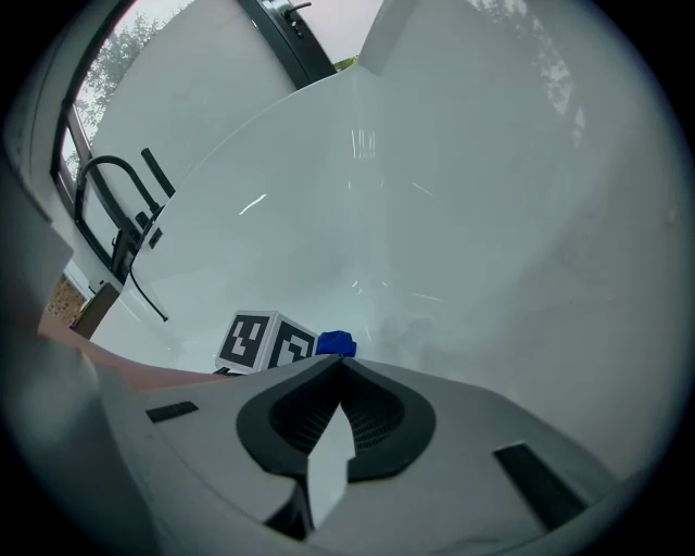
closest between the point at (x=261, y=139) and the point at (x=253, y=241):
The point at (x=261, y=139)
depth to the point at (x=226, y=257):
361 mm
closer: the point at (x=307, y=291) or the point at (x=310, y=136):
The point at (x=310, y=136)
range to the point at (x=245, y=173):
270 mm
the point at (x=301, y=317) camera range:
425 mm
line length the point at (x=253, y=241) to the point at (x=310, y=136):
252 mm
distance the point at (x=226, y=257) to the point at (x=261, y=139):
285 mm
the point at (x=301, y=317) to the point at (x=245, y=173) straight line:
366 mm
